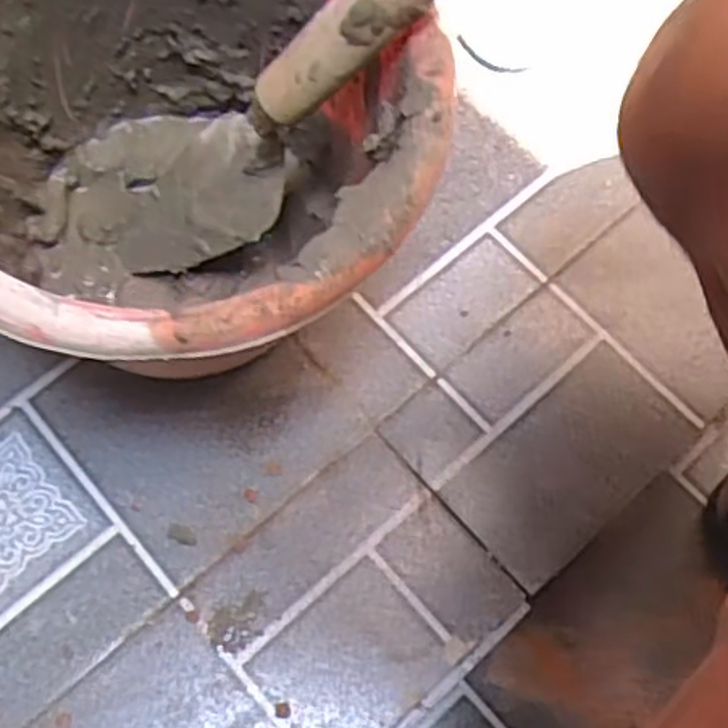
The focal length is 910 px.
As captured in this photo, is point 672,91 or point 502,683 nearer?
point 672,91

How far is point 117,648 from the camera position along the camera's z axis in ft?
1.626

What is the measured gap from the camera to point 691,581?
61.1 cm

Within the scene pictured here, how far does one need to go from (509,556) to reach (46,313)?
305 millimetres

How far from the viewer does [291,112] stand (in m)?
0.447

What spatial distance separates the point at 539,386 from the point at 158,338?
0.926 feet

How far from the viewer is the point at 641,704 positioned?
1.885 ft

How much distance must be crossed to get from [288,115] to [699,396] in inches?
12.24

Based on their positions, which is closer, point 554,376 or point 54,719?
point 54,719

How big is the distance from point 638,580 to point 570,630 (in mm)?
56

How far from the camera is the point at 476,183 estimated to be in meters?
0.621

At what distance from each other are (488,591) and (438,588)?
2.9 cm

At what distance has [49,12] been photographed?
0.513 m

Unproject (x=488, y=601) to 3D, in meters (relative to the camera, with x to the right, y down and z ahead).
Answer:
(0.070, 0.134, 0.523)

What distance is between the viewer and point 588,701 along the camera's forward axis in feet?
1.891

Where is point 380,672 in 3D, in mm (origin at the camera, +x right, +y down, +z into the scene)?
(9, 169, 504)

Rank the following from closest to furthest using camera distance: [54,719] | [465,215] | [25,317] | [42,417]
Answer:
1. [25,317]
2. [54,719]
3. [42,417]
4. [465,215]

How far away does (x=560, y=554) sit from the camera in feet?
1.763

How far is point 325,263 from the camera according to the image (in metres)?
0.376

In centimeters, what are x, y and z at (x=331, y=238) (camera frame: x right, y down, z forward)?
(-1.4, -5.3, 38.1)

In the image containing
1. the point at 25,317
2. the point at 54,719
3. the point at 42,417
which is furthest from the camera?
the point at 42,417

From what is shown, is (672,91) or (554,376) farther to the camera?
(554,376)
